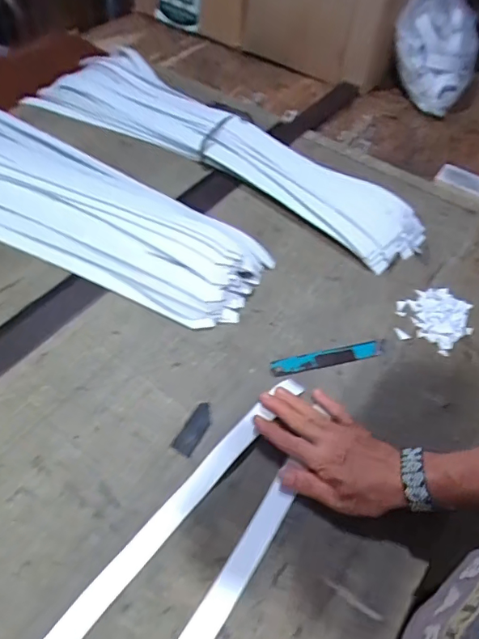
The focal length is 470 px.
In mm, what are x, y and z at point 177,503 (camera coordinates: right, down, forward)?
(-65, 195, 495)

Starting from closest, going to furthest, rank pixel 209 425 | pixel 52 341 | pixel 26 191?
pixel 209 425
pixel 52 341
pixel 26 191

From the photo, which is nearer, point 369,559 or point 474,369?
point 369,559

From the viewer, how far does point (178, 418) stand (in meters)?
0.555

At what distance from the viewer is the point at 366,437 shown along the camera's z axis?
0.512 m

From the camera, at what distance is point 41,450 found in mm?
516

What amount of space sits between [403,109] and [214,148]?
1.538ft

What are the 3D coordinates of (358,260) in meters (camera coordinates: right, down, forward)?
(0.182, -0.090, 0.716)

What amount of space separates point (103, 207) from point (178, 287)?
0.586 ft

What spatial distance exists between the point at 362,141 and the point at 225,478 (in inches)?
30.22

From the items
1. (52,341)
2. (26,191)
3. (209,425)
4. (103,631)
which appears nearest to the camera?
(103,631)

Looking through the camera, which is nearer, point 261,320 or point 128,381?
point 128,381

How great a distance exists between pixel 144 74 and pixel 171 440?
0.805 metres

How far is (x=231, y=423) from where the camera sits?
0.549 meters

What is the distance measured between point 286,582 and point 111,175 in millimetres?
660

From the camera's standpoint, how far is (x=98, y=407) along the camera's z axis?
55.6 centimetres

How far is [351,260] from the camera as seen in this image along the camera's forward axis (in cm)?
71.9

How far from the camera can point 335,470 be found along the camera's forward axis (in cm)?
48.2

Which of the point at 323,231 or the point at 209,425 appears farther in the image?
the point at 323,231

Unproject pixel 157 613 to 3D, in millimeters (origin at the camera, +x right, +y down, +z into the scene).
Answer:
(-76, 272, 433)

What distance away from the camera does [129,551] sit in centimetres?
46.7

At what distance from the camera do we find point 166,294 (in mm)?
633

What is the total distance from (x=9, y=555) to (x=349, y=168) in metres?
0.792
